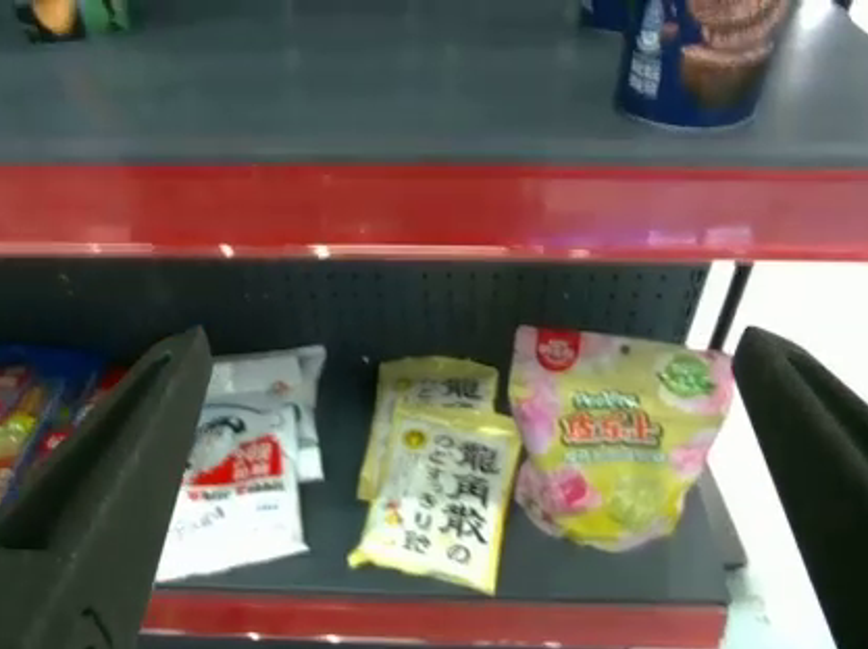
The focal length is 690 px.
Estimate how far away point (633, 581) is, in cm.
60.6
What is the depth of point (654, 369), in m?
0.531
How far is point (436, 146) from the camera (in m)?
0.297
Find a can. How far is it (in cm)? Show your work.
Pixel: (698, 50)
Opposite edges: (621, 64), (769, 64)
Apparent size = 769 - 621 = 148 px
Actual size: about 6.1 cm
Distance = focal length * actual size / apparent size = 690 * 6.1 / 148 = 28.4 cm
